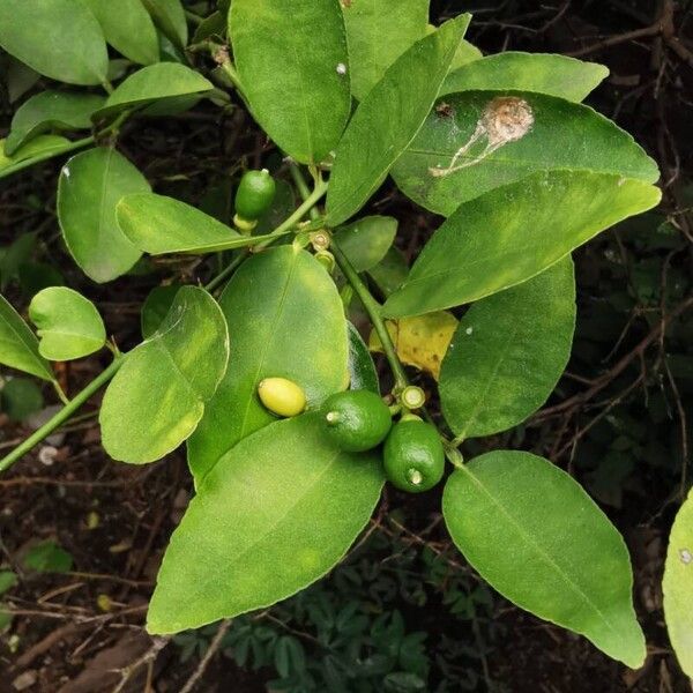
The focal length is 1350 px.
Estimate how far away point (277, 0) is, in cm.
39.5
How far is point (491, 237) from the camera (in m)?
0.356
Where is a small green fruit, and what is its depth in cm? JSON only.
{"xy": [414, 455], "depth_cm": 37.5}
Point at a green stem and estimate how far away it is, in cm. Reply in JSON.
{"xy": [362, 293], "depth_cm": 41.2}
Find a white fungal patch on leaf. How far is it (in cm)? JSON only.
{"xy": [492, 131], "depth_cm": 41.4}
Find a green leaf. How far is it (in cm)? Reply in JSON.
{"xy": [515, 236], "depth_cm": 34.7}
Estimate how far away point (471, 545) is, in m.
0.390
